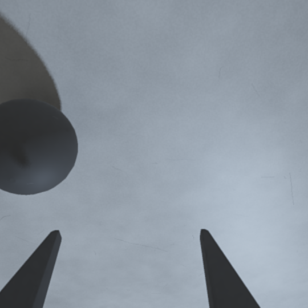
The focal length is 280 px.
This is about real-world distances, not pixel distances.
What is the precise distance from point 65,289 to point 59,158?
0.186 m

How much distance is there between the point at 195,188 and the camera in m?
0.181

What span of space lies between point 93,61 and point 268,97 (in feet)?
0.285

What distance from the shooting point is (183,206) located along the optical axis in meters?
0.192

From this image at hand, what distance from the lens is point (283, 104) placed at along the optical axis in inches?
5.74

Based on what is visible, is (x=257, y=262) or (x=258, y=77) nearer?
(x=258, y=77)

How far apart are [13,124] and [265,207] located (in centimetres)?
16.6

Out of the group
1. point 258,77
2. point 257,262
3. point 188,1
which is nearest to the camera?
point 188,1

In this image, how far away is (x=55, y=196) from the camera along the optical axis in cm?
18.0

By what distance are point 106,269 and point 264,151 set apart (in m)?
0.160

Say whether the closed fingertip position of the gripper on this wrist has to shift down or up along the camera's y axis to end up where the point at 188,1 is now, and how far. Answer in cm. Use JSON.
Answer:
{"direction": "up", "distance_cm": 9.1}

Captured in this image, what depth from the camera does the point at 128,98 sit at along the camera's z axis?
13.9 centimetres

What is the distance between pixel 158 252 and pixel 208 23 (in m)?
0.172

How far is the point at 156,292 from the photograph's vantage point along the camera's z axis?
10.58 inches

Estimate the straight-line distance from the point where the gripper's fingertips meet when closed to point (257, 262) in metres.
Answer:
0.179

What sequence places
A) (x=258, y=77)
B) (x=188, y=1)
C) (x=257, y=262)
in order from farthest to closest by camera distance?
1. (x=257, y=262)
2. (x=258, y=77)
3. (x=188, y=1)

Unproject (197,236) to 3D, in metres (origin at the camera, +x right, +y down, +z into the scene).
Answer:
(0.033, 0.062, 0.215)

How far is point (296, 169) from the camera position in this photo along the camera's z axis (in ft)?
0.576

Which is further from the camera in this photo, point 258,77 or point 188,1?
point 258,77

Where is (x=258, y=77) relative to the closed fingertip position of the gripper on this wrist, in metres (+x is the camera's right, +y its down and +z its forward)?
(0.059, -0.067, 0.027)

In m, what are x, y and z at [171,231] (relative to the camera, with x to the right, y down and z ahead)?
(0.013, 0.057, 0.209)

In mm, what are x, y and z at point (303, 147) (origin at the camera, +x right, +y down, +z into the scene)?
(87, -4, 165)

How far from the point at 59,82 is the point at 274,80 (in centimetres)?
10.3

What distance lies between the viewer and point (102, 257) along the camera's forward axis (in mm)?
225

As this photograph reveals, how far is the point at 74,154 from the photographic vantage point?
0.414ft
